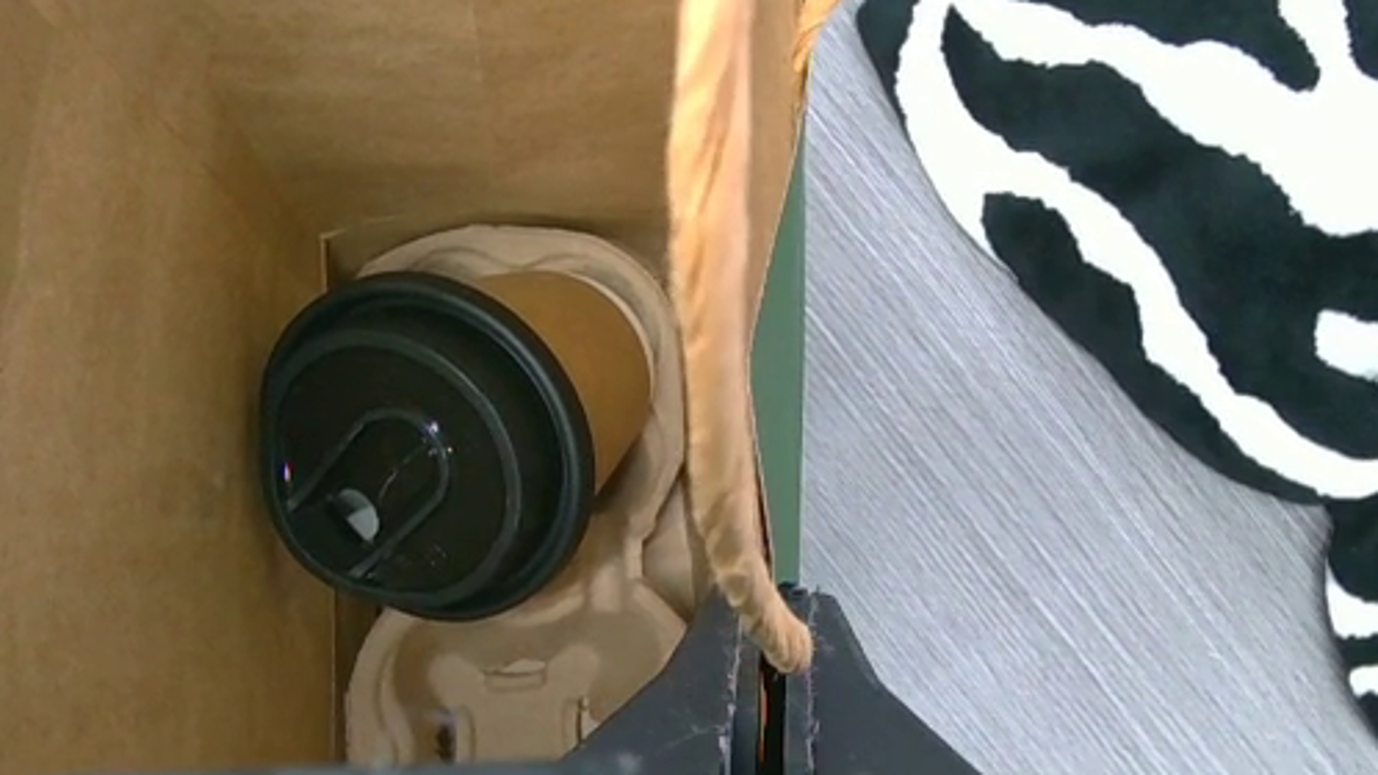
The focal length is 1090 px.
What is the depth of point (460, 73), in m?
0.20
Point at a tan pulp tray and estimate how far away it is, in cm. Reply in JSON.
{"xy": [507, 651], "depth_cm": 23.6}
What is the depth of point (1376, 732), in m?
0.43
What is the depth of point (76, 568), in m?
0.16
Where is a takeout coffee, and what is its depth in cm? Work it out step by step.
Location: (424, 444)
Endpoints: (267, 368), (584, 526)
Size in pixels = sqrt((584 - 267)^2 + (526 - 368)^2) = 354 px
Actual size: about 6.7 cm
Distance = focal length * actual size / size in pixels = 1090 * 6.7 / 354 = 20.6 cm
